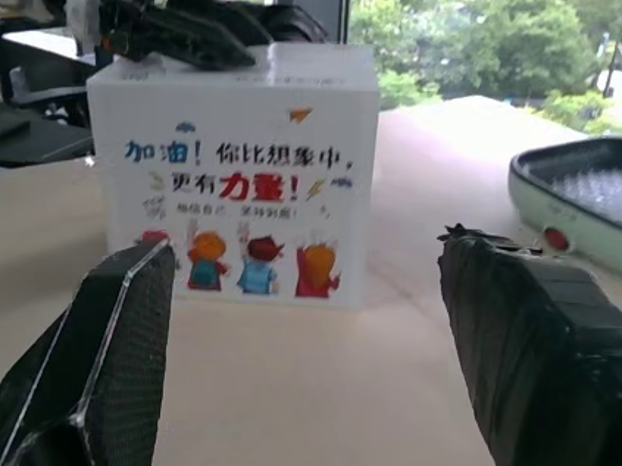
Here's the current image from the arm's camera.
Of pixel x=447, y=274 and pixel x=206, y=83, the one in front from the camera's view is pixel x=447, y=274.
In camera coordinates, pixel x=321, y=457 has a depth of 282 millimeters.
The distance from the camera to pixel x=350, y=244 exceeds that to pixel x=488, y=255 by 262 millimeters.
